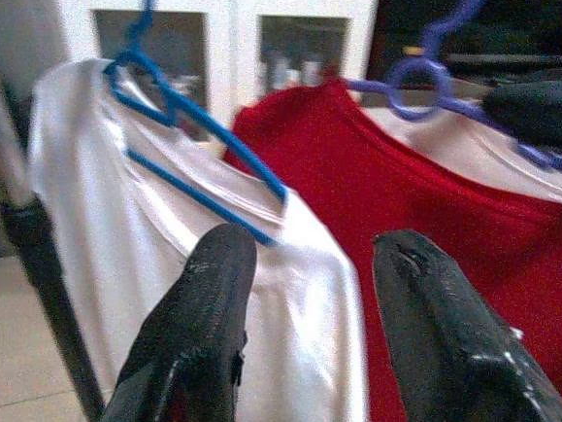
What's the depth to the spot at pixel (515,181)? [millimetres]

362 mm

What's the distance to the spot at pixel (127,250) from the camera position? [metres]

0.315 m

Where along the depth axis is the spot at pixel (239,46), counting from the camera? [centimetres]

92.8 cm

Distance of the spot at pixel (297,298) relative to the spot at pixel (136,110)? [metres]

0.167 m

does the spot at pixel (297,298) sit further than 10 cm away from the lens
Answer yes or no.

yes

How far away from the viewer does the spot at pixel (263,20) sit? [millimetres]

952 mm

